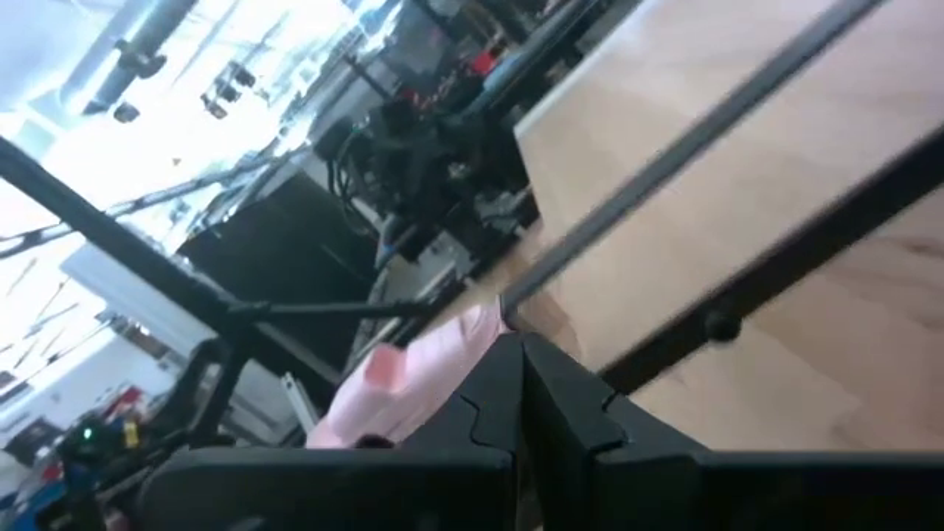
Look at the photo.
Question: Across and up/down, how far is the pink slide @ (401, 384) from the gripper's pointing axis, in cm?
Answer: It's 8 cm left and 23 cm down in the gripper's frame.

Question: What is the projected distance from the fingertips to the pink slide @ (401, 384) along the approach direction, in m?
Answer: It's 0.32 m.

